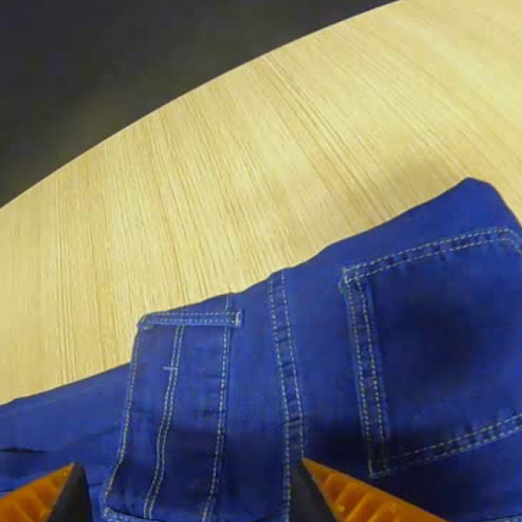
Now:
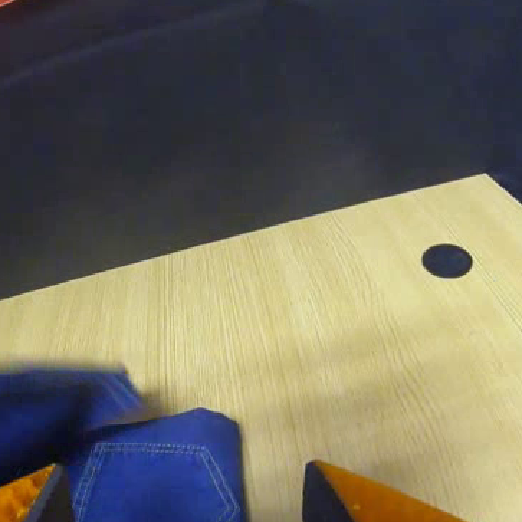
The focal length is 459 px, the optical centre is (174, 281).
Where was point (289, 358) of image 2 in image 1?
[500, 131]
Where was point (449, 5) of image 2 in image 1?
out of view
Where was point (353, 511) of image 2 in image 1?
on the gripper
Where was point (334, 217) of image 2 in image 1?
out of view
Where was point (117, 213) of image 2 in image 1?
[205, 13]
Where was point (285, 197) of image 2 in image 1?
out of view
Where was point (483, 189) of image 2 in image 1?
out of view
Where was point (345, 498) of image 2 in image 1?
on the gripper
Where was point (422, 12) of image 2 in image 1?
out of view
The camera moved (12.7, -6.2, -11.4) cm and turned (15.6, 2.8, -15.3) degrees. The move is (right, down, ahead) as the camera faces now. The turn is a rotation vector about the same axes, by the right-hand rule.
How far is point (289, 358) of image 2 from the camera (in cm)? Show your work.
Match in image 1: (500, 131)
Lens distortion: too large to triangulate
Estimated depth ≈ 38.2 cm
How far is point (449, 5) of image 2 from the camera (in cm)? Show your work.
Match in image 1: out of view, so can't triangulate
Estimated depth ≈ 30.5 cm
